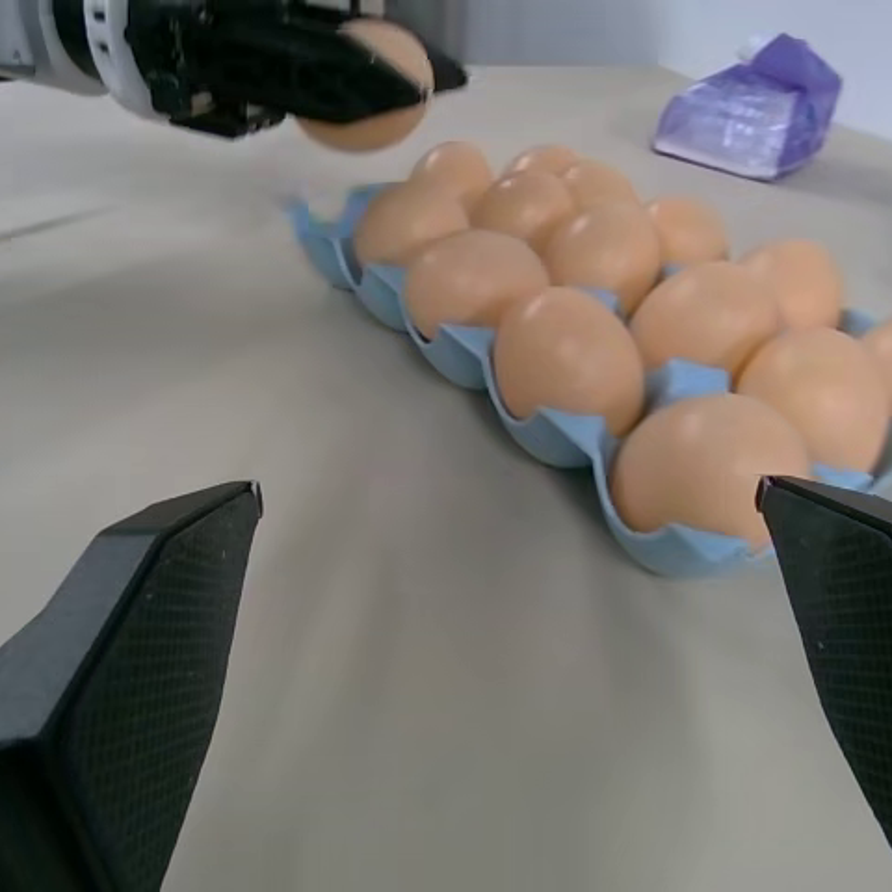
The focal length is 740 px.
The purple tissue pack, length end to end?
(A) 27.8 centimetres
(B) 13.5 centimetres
(B) 13.5 centimetres
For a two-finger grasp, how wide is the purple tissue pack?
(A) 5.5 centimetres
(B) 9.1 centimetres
(B) 9.1 centimetres
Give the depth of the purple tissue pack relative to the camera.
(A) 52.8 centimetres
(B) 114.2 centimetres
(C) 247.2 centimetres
(A) 52.8 centimetres
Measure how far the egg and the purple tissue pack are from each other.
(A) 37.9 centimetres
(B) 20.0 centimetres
(A) 37.9 centimetres
